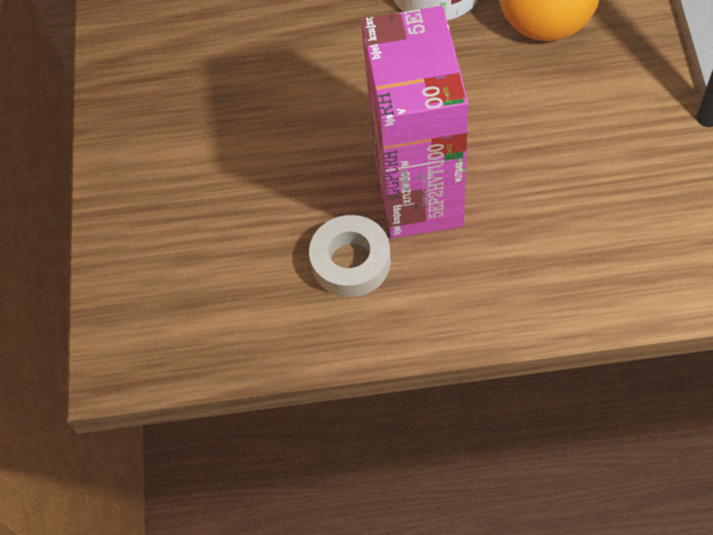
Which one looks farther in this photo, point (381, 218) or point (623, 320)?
point (381, 218)

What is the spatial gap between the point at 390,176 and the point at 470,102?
0.168 m

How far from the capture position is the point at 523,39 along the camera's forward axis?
914 mm

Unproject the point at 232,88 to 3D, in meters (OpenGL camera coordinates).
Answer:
(-0.106, 0.152, -0.911)

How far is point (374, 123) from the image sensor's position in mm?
780

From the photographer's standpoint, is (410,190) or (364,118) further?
(364,118)

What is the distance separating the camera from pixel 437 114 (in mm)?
698

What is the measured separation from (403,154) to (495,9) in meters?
0.265

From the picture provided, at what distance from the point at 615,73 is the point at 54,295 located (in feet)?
2.141

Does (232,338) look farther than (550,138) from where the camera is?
No

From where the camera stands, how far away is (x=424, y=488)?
1.457m

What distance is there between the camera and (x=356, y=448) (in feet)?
4.892

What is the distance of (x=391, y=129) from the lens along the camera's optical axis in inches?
27.74

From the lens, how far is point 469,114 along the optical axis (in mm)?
881

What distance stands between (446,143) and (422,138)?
0.063ft

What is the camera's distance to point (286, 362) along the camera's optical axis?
2.577ft

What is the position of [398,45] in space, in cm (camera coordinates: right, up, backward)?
(2.8, 14.9, -71.9)
